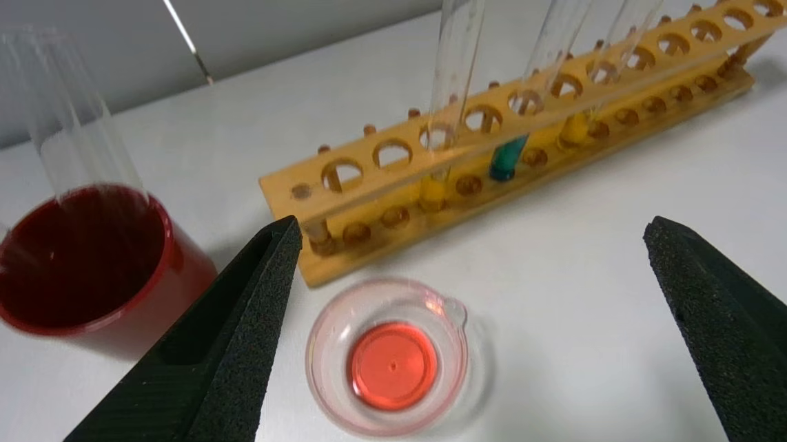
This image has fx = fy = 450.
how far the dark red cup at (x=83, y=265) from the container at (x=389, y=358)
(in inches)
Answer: 7.2in
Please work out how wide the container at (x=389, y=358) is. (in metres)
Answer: 0.102m
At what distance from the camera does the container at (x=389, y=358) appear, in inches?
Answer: 11.2in
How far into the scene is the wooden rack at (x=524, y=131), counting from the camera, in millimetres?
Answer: 269mm
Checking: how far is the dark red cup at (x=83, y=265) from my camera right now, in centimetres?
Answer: 24.8cm
